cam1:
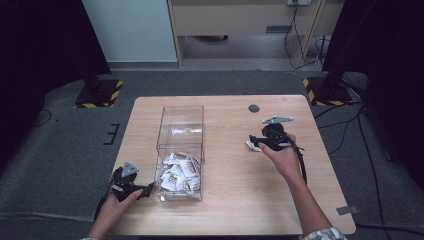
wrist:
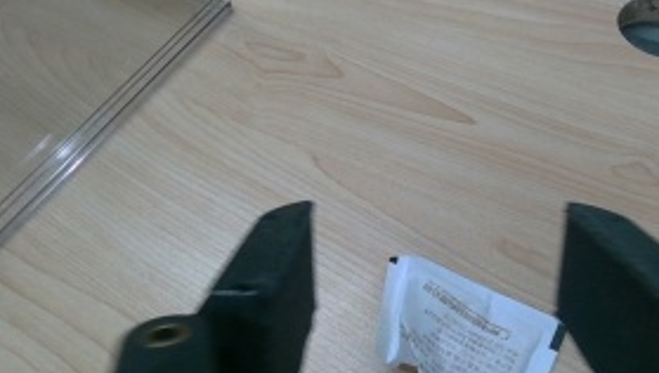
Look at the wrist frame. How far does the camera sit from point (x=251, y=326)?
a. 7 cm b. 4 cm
a. 7 cm

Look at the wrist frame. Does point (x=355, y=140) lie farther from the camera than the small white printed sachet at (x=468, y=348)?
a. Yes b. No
a. Yes

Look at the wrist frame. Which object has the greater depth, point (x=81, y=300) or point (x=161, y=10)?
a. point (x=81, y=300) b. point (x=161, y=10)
b. point (x=161, y=10)

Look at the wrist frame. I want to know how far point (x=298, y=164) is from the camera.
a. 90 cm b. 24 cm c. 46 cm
b. 24 cm

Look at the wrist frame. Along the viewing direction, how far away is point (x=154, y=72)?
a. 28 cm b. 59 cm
a. 28 cm

